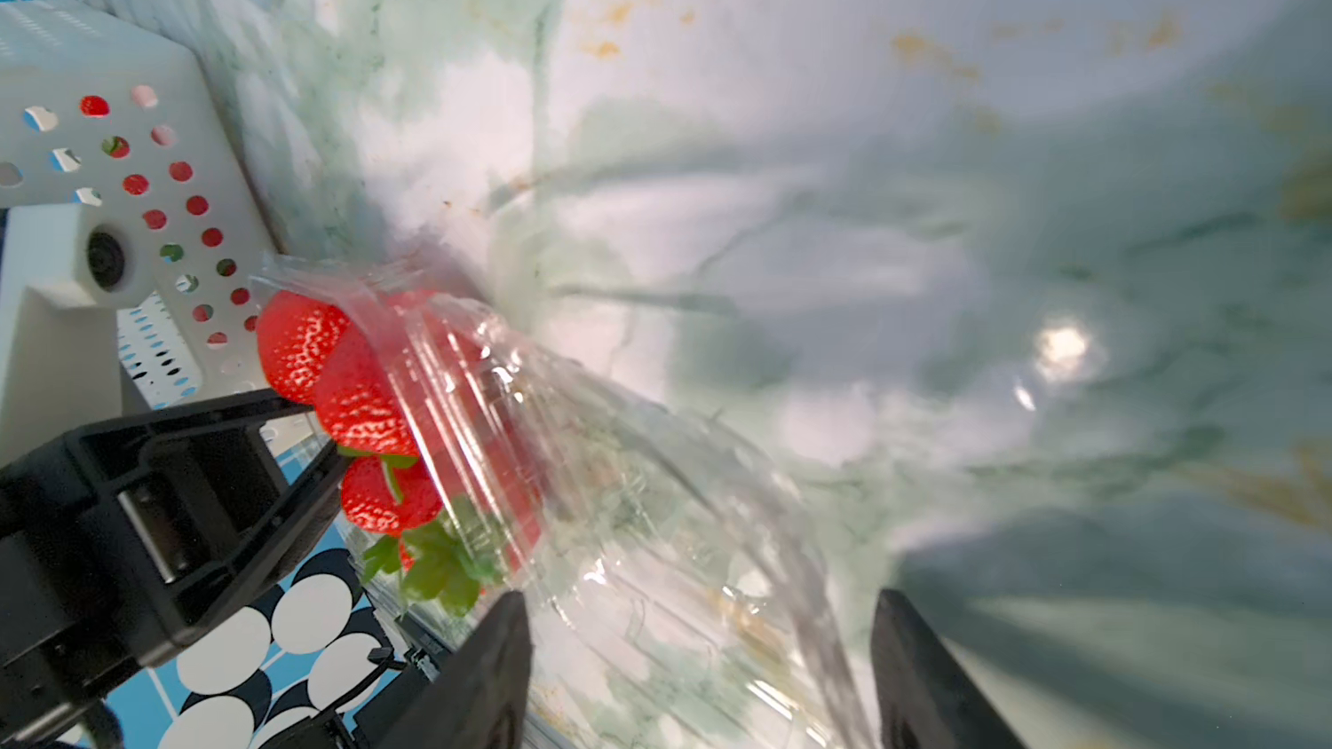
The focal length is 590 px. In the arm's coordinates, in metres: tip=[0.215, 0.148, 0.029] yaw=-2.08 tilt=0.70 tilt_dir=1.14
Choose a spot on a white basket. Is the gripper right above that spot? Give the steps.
White basket: at (2, 77)
Where the gripper would land: (757, 535)
Gap right in the picture ≈ -0.252 m
Gap up in the picture ≈ 0.053 m
Picture right, in the arm's axes = (cos(yaw), sin(yaw)) = (cos(-2.08), sin(-2.08)) = (-0.487, -0.873)
Picture up, in the arm's axes = (-sin(yaw), cos(yaw)) = (0.873, -0.487)
Move = gap right · picture right + gap up · picture up = -0.252 · (-0.487, -0.873) + 0.053 · (0.873, -0.487) = (0.169, 0.194) m
New position = tip + move = (0.215, 0.148) + (0.169, 0.194) = (0.384, 0.342) m
Distance to move = √(0.169² + 0.194²) = 0.257 m
Lined up (within 0.02 m)? 0.257 ≥ 0.02, so no
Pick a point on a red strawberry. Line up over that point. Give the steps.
Red strawberry: at (304, 325)
Where the gripper would land: (757, 535)
Gap right in the picture ≈ -0.122 m
Gap up in the picture ≈ 0.007 m
Picture right, in the arm's axes = (cos(yaw), sin(yaw)) = (cos(-2.08), sin(-2.08)) = (-0.487, -0.873)
Picture up, in the arm's axes = (-sin(yaw), cos(yaw)) = (0.873, -0.487)
Move = gap right · picture right + gap up · picture up = -0.122 · (-0.487, -0.873) + 0.007 · (0.873, -0.487) = (0.066, 0.103) m
New position = tip + move = (0.215, 0.148) + (0.066, 0.103) = (0.281, 0.251) m
Distance to move = √(0.066² + 0.103²) = 0.122 m
Lined up already (within 0.02 m)? 0.122 ≥ 0.02, so no
